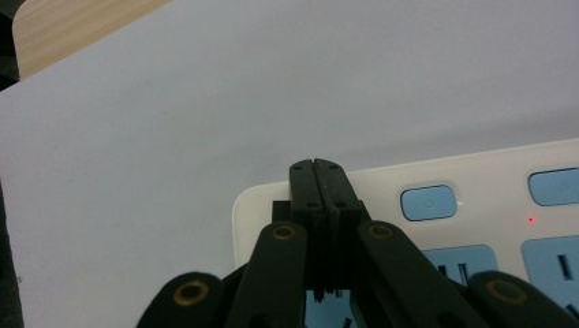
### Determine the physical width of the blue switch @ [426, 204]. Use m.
about 0.01 m

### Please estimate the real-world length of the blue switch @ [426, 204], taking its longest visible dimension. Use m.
about 0.02 m

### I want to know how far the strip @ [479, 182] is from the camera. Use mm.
about 102 mm

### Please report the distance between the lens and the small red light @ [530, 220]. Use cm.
about 10 cm

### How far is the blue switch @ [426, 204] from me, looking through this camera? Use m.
about 0.10 m

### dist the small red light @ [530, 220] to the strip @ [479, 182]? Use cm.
about 2 cm

